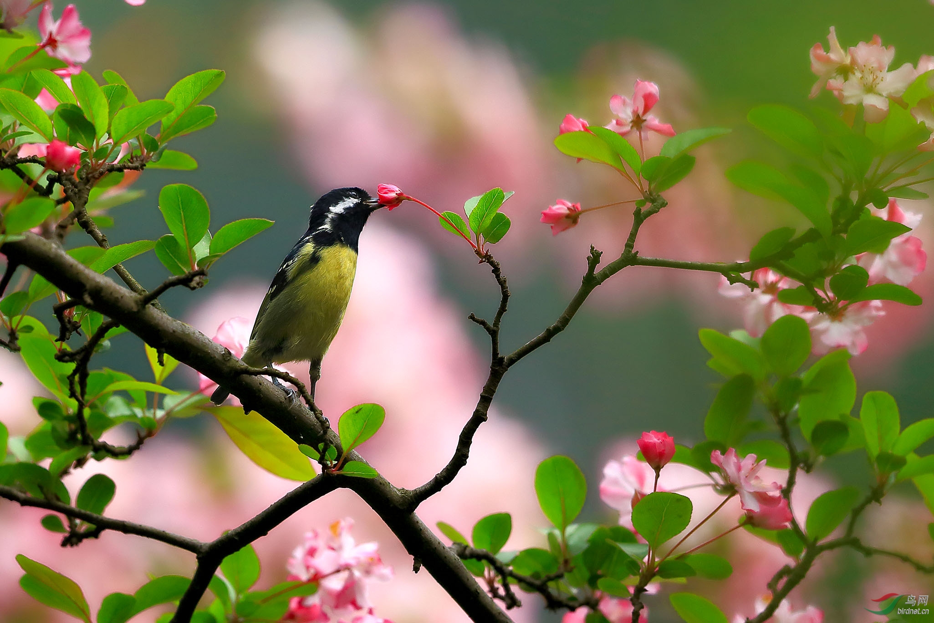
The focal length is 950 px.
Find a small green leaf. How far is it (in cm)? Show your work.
Pixel: (263, 443)
Opposite edges: (207, 407), (313, 477)
Size in pixels = √((313 − 207)² + (477 − 407)²) = 127 px
True size ≈ 5.4 cm
Depth = focal length × true size ÷ size in pixels = 950 × 5.4 ÷ 127 = 40.4 cm
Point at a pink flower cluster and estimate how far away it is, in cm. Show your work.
Pixel: (844, 313)
Opposite edges: (745, 328), (926, 255)
Size in pixels = √((926 − 745)² + (328 − 255)²) = 195 px
True size ≈ 7.9 cm
Depth = focal length × true size ÷ size in pixels = 950 × 7.9 ÷ 195 = 38.5 cm
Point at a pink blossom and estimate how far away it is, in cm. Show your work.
Pixel: (761, 300)
Opposite edges: (719, 287), (807, 313)
Size in pixels = √((807 − 719)² + (313 − 287)²) = 92 px
True size ≈ 3.9 cm
Depth = focal length × true size ÷ size in pixels = 950 × 3.9 ÷ 92 = 40.3 cm
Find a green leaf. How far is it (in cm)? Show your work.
Pixel: (781, 190)
Opposite edges: (735, 165), (832, 224)
Size in pixels = √((832 − 735)² + (224 − 165)²) = 114 px
True size ≈ 4.2 cm
Depth = focal length × true size ÷ size in pixels = 950 × 4.2 ÷ 114 = 35.0 cm
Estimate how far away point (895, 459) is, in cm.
37.4
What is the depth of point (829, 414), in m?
0.393
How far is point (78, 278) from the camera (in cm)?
31.9
